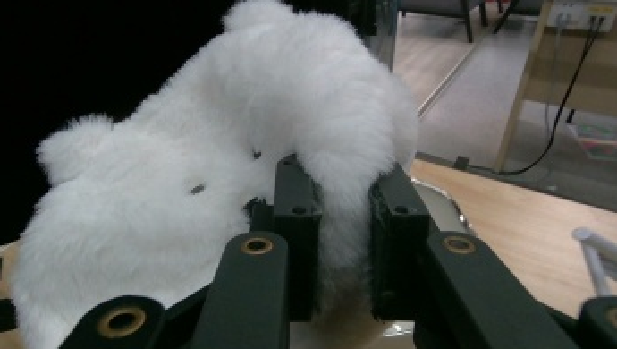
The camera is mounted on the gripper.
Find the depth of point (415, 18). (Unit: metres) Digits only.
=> 3.52
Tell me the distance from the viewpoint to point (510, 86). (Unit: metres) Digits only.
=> 2.27
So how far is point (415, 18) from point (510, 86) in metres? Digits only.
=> 1.56
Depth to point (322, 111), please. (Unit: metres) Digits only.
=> 0.09
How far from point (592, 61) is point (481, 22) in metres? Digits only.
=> 2.34
